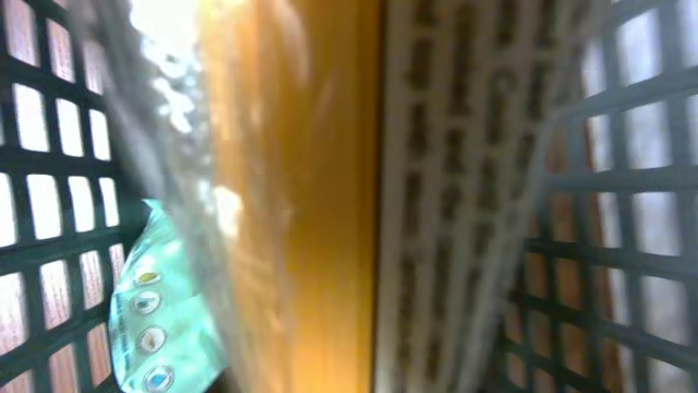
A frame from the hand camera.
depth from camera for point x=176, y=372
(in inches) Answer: 7.0 inches.
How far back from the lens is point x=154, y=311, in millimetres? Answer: 175 millimetres.
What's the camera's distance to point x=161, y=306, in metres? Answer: 0.177 metres.
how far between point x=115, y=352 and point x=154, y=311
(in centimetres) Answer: 2.5 centimetres.
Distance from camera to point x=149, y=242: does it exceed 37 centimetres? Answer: No.
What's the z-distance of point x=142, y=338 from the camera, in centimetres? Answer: 17.2 centimetres.
